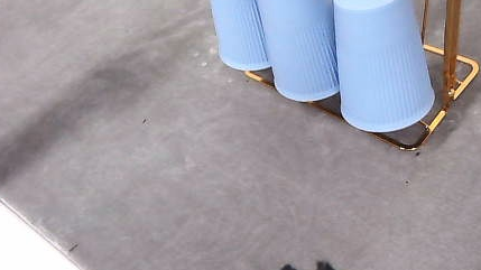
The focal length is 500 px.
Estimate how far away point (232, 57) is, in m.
0.501
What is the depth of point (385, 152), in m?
0.469
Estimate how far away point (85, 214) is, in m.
0.495
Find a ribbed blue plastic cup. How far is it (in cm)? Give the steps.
Pixel: (386, 85)
Edge pixels: (338, 62), (420, 42)
Size in pixels = sqrt((420 - 338)^2 + (62 - 42)^2) = 84 px
Real size: about 6.6 cm
Depth = focal length * real size / size in pixels = 500 * 6.6 / 84 = 39.3 cm
